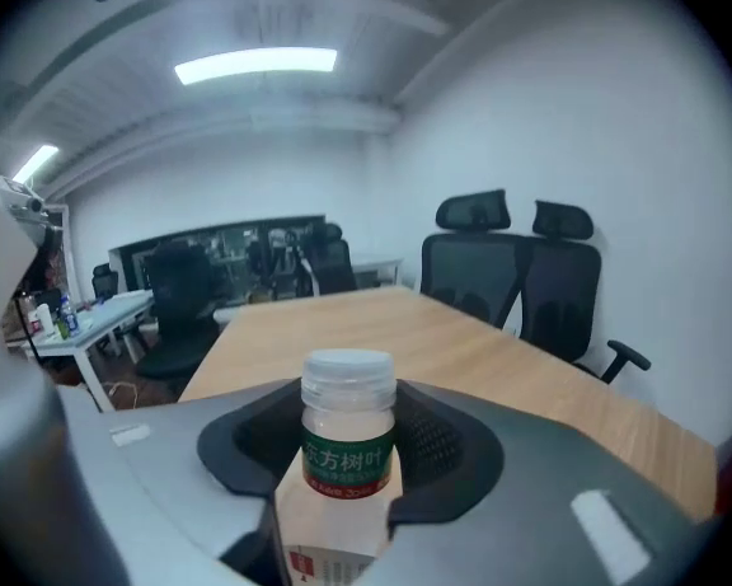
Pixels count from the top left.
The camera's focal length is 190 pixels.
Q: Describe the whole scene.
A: A gripper is in the foreground with a bottle that has a clear cap and a green label between its jaws. Beyond it is a long wooden table in an office-like room with white walls and black chairs. A white table with assorted items on it stands in the background on the left.
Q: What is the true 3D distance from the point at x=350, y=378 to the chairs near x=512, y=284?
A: approx. 0.674m
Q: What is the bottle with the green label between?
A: The bottle is between the two jaws of the gripper.
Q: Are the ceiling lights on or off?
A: The ceiling lights are on.
